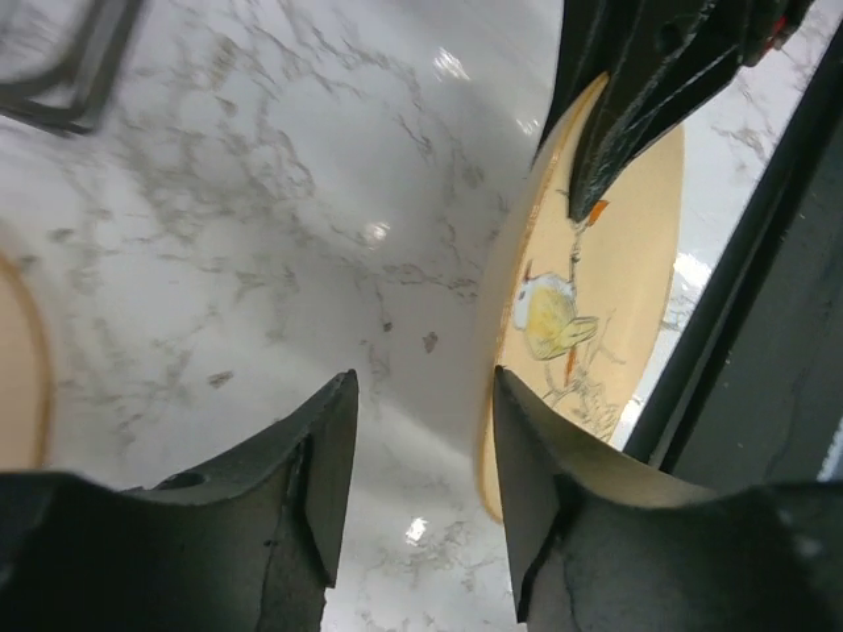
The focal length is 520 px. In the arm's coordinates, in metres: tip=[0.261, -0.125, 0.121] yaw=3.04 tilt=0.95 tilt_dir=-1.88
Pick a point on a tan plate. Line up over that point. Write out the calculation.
Tan plate: at (572, 302)
Spot straight below the gripper: (362, 364)
Offset right in the image ≈ 0.092 m
Offset up in the image ≈ 0.028 m
Image right, in the arm's axes = (cos(yaw), sin(yaw)) = (cos(3.04), sin(3.04)) = (-0.995, 0.101)
Image up, in the arm's axes = (-sin(yaw), cos(yaw)) = (-0.101, -0.995)
Move = offset right * image right + offset up * image up = 0.092 * (-0.995, 0.101) + 0.028 * (-0.101, -0.995) = (-0.094, -0.019) m
New position = tip + move = (0.261, -0.125) + (-0.094, -0.019) = (0.167, -0.144) m
Length of the move = sqrt((-0.094)^2 + (-0.019)^2) = 0.096 m
Lined up before the move (within 0.02 m)? 0.096 >= 0.02, so no
